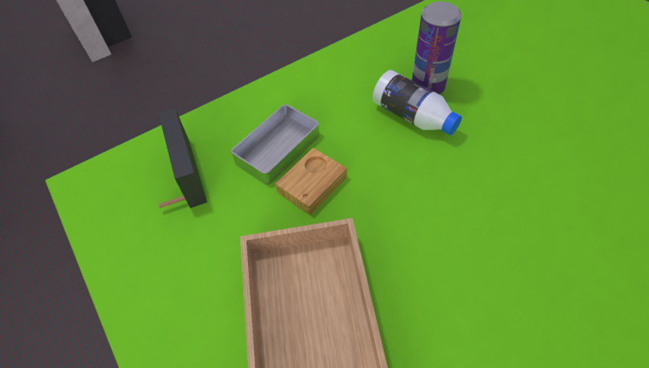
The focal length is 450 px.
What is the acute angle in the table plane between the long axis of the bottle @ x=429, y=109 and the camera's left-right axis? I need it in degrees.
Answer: roughly 42°
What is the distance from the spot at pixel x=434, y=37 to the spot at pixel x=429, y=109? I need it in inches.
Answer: roughly 3.7 in
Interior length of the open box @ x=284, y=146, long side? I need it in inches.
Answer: roughly 4.4 in
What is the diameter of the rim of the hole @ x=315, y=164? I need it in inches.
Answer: roughly 1.2 in
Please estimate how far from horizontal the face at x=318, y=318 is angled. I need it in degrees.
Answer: roughly 0°
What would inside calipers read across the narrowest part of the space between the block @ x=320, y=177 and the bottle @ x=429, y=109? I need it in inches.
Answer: roughly 4.8 in
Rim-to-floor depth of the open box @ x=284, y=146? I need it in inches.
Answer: roughly 0.9 in
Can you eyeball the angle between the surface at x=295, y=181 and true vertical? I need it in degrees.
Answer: roughly 90°
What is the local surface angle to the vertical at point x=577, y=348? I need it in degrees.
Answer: roughly 90°
